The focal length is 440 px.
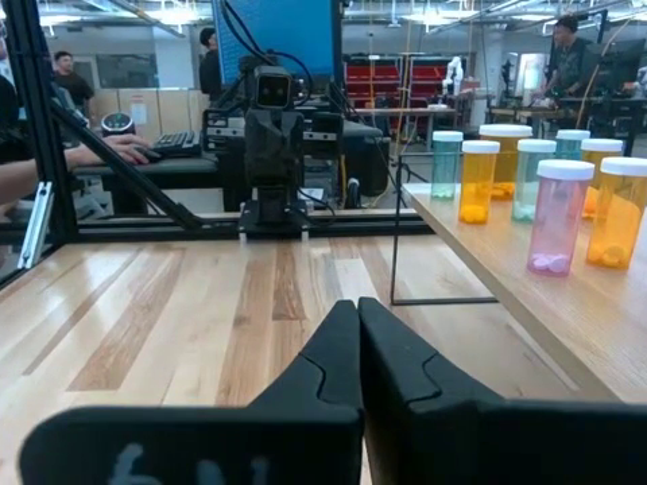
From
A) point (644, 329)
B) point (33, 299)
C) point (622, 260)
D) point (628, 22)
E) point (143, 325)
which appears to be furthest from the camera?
point (628, 22)

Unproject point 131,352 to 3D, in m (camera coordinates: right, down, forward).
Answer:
(-0.194, 0.111, 0.433)

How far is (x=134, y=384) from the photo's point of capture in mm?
385

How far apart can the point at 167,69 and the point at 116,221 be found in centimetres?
393.1

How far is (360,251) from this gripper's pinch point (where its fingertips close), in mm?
596

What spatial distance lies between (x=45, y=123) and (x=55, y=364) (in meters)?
0.44

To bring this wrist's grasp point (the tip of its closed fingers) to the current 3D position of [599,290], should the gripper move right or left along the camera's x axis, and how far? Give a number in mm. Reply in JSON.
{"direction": "right", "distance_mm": 139}

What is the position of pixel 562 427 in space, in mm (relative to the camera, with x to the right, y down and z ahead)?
(19, 15, 35)

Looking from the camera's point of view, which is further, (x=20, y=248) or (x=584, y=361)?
(x=20, y=248)

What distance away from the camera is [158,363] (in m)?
0.42

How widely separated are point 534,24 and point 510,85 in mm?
553

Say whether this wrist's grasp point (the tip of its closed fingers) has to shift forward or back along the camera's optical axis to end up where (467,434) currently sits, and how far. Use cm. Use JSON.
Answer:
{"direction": "back", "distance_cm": 6.4}

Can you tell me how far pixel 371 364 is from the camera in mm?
80

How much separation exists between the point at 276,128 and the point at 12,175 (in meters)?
0.56

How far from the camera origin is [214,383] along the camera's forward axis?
1.275 feet

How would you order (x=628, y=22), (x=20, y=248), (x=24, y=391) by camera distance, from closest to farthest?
1. (x=24, y=391)
2. (x=20, y=248)
3. (x=628, y=22)

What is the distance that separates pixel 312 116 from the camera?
0.60 meters

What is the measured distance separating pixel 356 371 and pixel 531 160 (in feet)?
1.04

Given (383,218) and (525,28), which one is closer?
(383,218)

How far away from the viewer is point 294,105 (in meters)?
0.60

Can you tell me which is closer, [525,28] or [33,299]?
[33,299]

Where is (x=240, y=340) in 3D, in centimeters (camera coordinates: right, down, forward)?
(-8.8, 10.3, 45.6)

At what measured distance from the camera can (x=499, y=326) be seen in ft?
1.58

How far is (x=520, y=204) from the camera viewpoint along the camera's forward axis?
1.144 feet

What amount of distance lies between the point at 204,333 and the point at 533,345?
1.125 ft

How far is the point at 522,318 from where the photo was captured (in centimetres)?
22.3

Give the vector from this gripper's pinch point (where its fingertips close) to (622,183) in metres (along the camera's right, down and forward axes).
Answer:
(0.157, -0.051, 0.133)
